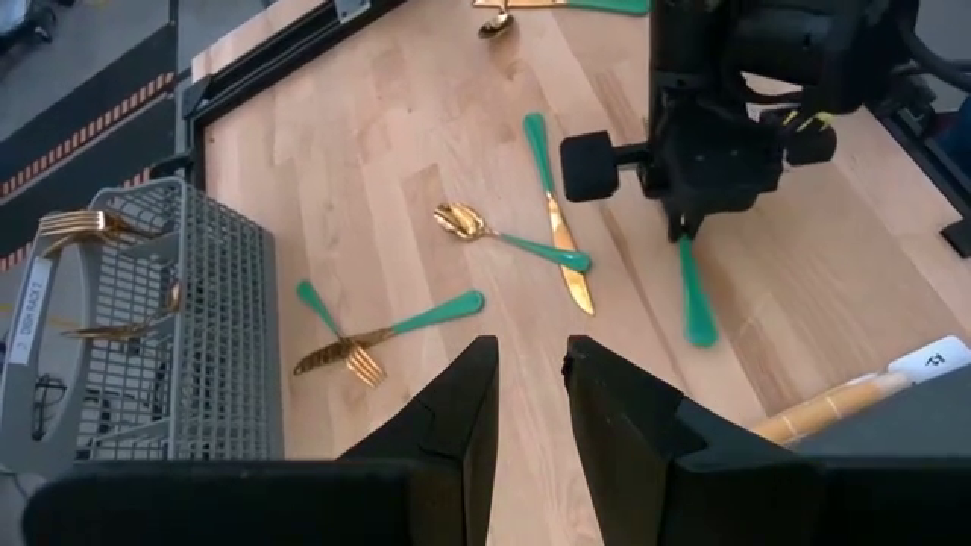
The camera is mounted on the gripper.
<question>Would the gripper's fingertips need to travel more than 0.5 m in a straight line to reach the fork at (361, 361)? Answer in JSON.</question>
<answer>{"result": false}</answer>
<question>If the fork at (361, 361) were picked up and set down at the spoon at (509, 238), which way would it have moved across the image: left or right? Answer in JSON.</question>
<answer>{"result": "right"}</answer>
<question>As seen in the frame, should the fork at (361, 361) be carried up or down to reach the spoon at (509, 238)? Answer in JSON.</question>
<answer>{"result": "up"}</answer>
